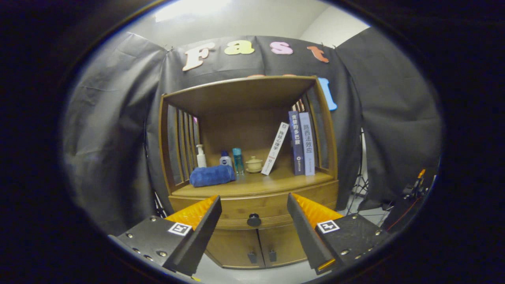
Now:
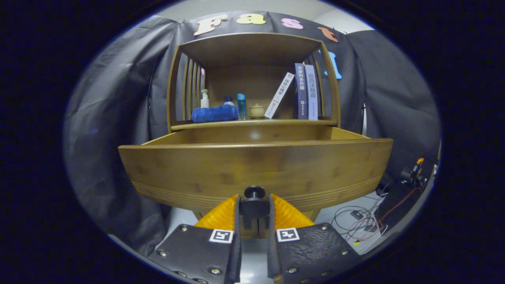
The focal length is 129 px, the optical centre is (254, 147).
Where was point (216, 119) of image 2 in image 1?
[214, 183]
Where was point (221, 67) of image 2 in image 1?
[214, 114]
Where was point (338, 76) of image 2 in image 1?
[333, 107]
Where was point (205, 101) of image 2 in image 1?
[201, 157]
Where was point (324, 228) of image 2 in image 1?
on the gripper
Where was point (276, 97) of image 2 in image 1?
[272, 152]
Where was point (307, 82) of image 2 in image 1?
[303, 135]
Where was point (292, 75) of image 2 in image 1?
[287, 126]
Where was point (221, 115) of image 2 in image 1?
[219, 179]
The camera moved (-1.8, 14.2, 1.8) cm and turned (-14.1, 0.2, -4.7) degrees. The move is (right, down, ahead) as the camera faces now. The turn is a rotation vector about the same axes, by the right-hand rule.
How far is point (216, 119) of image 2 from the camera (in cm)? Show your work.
Match in image 1: (214, 183)
Lens distortion: too large to triangulate
Depth by eye ≈ 45.3 cm
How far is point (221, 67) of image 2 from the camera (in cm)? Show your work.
Match in image 1: (214, 114)
Lens distortion: too large to triangulate
Depth by eye ≈ 59.0 cm
